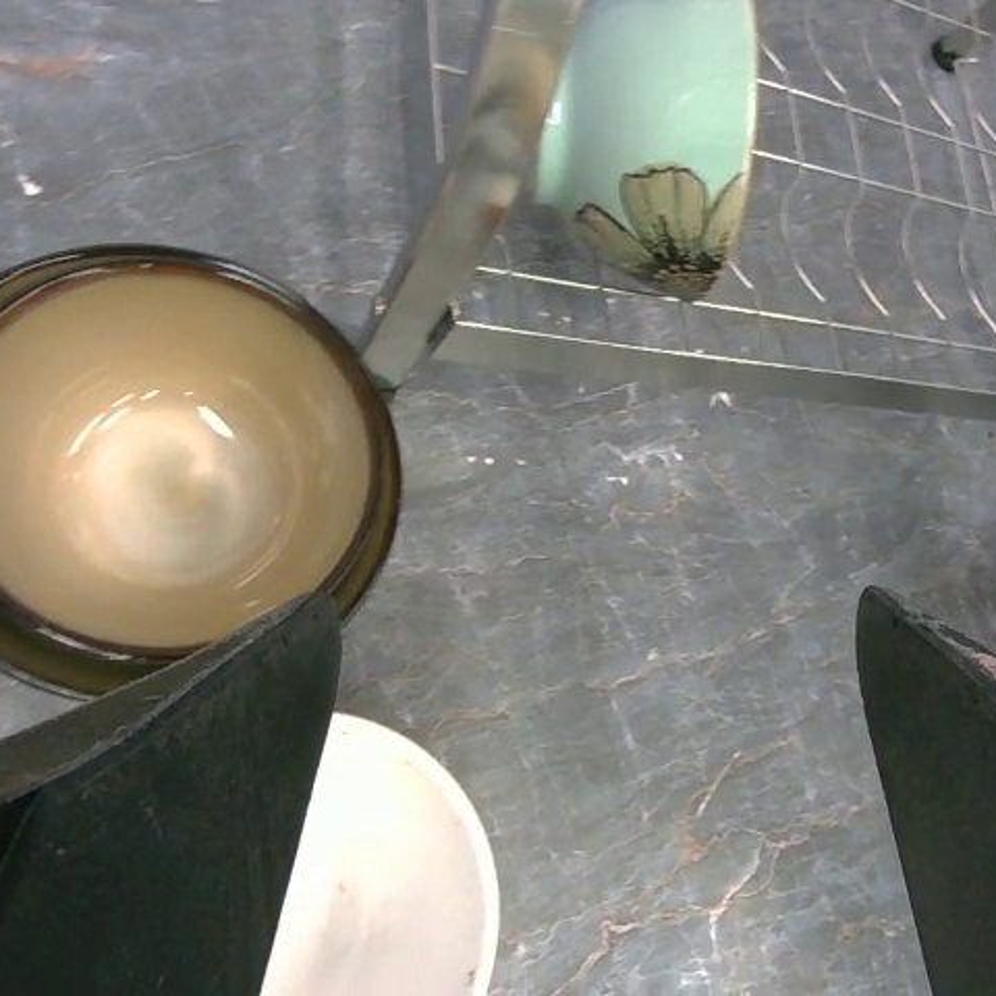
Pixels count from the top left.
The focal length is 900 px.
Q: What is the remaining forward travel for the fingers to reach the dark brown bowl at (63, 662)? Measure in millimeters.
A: 28mm
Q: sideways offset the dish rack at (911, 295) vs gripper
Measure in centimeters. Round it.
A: 18cm to the right
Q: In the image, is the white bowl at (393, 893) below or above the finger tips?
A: Below
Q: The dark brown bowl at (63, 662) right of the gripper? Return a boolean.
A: False
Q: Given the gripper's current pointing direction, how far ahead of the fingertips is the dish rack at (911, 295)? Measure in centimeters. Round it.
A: 33cm
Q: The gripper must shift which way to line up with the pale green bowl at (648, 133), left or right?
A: Right
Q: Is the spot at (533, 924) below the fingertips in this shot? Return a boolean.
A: True
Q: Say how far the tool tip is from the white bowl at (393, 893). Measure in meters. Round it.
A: 0.16m
